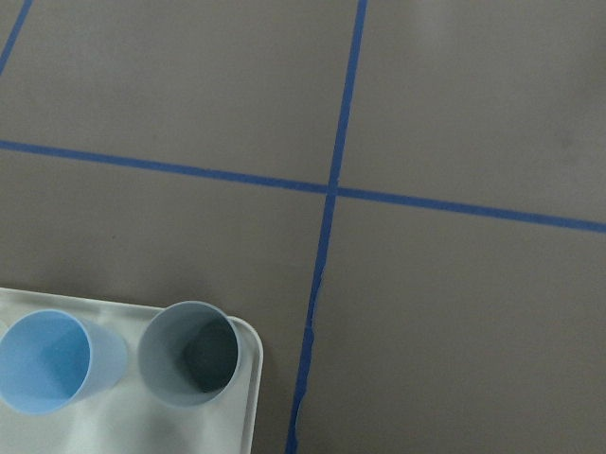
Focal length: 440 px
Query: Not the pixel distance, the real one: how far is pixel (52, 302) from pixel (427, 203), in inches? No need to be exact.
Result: approx. 15in
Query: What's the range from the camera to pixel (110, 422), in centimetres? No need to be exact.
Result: approx. 39cm
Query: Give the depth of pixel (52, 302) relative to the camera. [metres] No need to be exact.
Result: approx. 0.42m
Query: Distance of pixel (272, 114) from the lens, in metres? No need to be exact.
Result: approx. 0.46m
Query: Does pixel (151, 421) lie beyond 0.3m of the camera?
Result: yes
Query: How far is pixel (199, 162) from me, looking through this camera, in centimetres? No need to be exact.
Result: approx. 45cm
